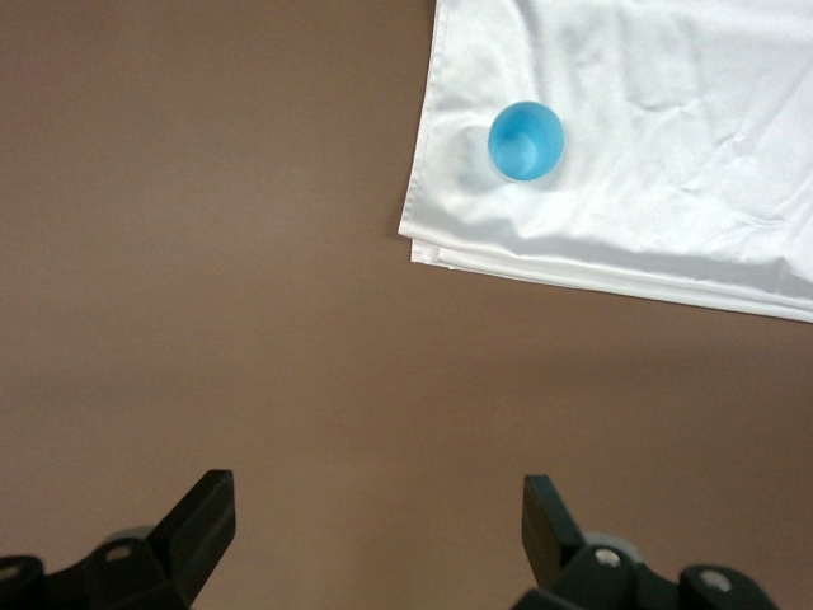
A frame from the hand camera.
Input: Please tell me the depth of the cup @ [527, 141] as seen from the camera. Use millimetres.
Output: Roughly 530 millimetres.
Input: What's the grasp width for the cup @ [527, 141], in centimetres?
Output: That'd be about 7.9 centimetres.
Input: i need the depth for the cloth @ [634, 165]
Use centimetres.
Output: It's about 55.3 centimetres away.
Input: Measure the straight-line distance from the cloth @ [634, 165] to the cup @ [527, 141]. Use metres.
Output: Just about 0.130 metres.
